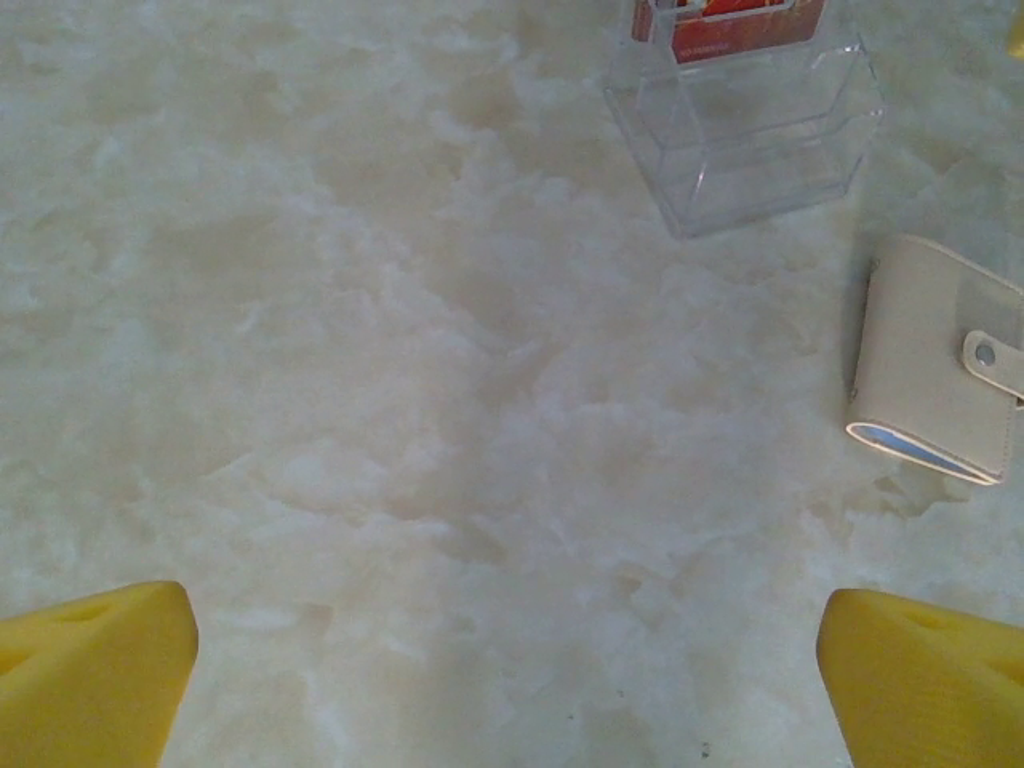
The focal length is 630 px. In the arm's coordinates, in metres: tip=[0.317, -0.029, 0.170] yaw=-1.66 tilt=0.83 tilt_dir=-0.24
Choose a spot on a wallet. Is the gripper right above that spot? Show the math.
Wallet: pixel (936, 392)
Spot straight below the gripper: (438, 623)
Gap right in the picture ≈ 0.216 m
Gap up in the picture ≈ 0.099 m
Picture right, in the arm's axes = (cos(yaw), sin(yaw)) = (cos(-1.66), sin(-1.66)) = (-0.089, -0.996)
Picture up, in the arm's axes = (-sin(yaw), cos(yaw)) = (0.996, -0.089)
Move = gap right * picture right + gap up * picture up = 0.216 * (-0.089, -0.996) + 0.099 * (0.996, -0.089) = (0.079, -0.224) m
New position = tip + move = (0.317, -0.029) + (0.079, -0.224) = (0.396, -0.253) m
Length of the move = sqrt(0.079^2 + (-0.224)^2) = 0.238 m
Lined up (within 0.02 m)? 0.238 >= 0.02, so no
